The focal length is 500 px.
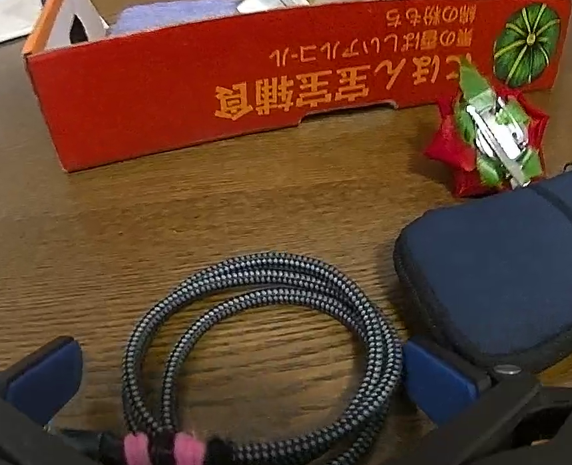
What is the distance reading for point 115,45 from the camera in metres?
0.207

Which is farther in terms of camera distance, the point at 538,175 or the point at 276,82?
the point at 276,82

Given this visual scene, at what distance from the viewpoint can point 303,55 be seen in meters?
0.239

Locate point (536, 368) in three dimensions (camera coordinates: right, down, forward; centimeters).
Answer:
(8.0, 4.3, 13.9)

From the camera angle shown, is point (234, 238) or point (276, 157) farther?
point (276, 157)

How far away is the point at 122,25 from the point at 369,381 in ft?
1.005

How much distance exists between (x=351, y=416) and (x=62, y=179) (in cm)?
19.7

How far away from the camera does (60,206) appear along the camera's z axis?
0.752ft

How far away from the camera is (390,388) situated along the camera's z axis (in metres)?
0.139

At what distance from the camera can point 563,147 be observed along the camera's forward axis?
0.255m

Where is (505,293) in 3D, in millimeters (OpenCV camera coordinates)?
(71, 20, 148)

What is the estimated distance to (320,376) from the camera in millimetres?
159

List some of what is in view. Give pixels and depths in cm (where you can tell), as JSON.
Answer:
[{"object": "coiled cable", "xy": [266, 280]}, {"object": "navy pouch", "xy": [545, 260], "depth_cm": 15.5}]

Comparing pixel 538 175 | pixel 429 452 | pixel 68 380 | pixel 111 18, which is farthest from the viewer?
pixel 111 18

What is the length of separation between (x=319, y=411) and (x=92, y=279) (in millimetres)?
107

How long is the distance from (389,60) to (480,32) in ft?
0.202

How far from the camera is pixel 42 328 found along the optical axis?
0.575ft

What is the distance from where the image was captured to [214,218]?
0.218m
